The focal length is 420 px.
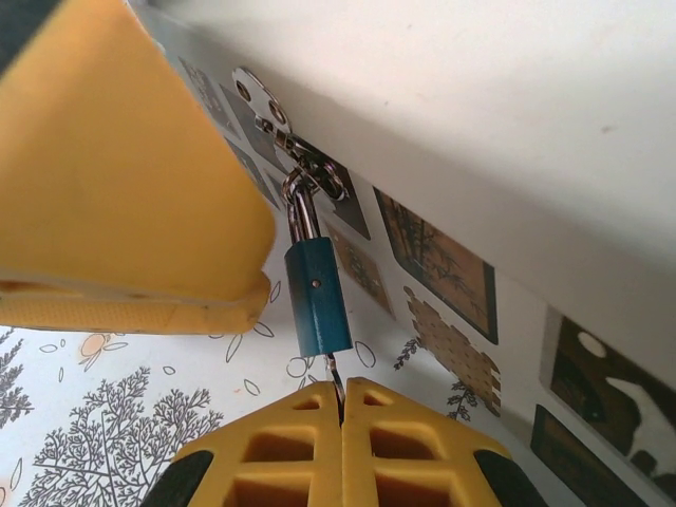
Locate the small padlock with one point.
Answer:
[316, 297]

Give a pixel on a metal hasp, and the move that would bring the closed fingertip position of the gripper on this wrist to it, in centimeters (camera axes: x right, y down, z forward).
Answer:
(278, 118), offset (-1.3, -6.1, -1.0)

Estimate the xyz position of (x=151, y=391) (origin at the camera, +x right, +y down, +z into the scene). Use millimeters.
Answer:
(-61, 45, 135)

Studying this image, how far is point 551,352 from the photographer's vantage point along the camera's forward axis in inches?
2.38

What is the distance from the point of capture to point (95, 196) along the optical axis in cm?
4.4

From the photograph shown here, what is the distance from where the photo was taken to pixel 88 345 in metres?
0.16

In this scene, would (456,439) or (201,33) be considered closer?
(456,439)

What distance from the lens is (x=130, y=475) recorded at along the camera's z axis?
118 mm

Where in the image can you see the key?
[334,373]

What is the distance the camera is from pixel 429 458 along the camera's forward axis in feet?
0.23

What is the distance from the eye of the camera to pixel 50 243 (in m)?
0.04

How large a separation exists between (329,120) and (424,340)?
0.07 m

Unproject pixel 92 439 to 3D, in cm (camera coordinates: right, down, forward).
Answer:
(-7.8, 5.9, 13.0)

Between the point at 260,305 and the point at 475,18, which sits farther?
the point at 260,305

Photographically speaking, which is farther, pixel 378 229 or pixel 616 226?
pixel 378 229

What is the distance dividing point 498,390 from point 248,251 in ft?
0.20

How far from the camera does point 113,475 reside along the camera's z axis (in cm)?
12.0

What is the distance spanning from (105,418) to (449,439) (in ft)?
0.39

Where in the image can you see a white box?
(507, 128)

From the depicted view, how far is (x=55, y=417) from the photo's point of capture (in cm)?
14.0

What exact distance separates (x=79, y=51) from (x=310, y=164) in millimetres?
49
